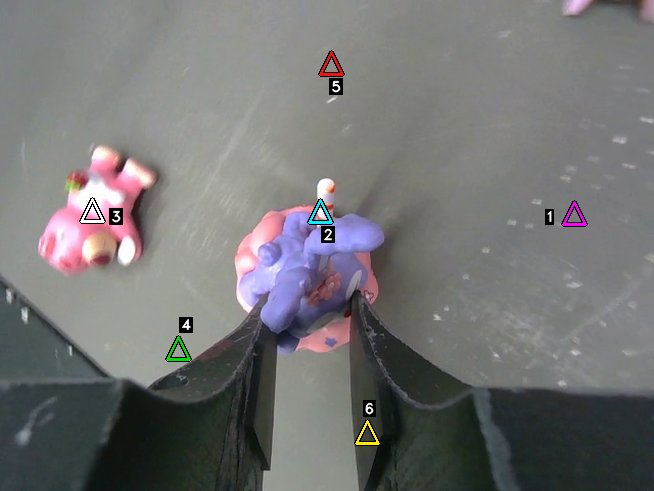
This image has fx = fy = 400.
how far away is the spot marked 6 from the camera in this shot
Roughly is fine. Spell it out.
Eighty-one millimetres
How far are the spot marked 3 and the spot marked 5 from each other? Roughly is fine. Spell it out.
One hundred thirty-six millimetres
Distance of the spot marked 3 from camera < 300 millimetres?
Yes
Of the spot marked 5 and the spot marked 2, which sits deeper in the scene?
The spot marked 5
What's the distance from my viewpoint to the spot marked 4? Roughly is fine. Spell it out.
Two hundred thirteen millimetres
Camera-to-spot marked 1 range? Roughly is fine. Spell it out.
One hundred sixty-three millimetres
